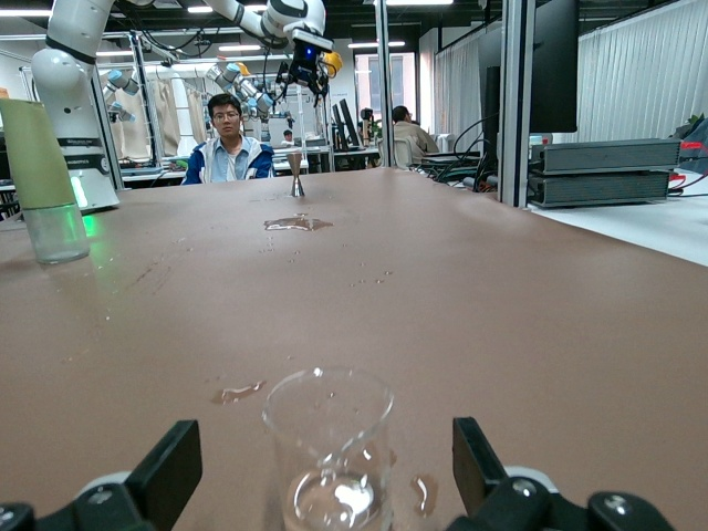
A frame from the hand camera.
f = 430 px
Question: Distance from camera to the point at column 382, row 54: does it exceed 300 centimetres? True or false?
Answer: False.

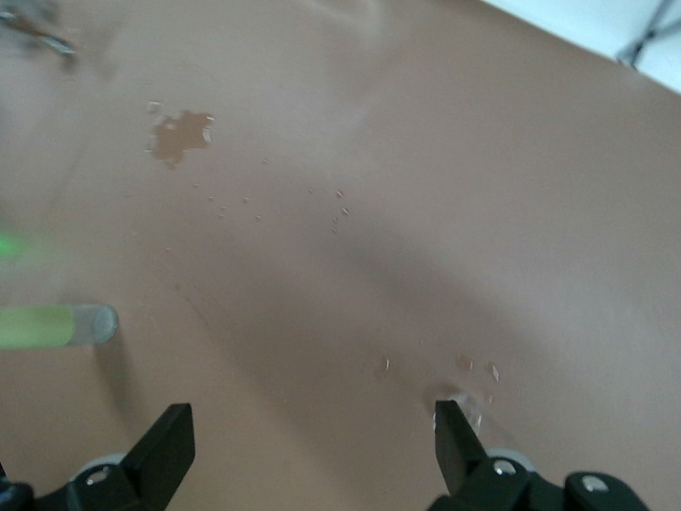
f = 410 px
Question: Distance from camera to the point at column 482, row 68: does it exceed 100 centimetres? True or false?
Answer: False.

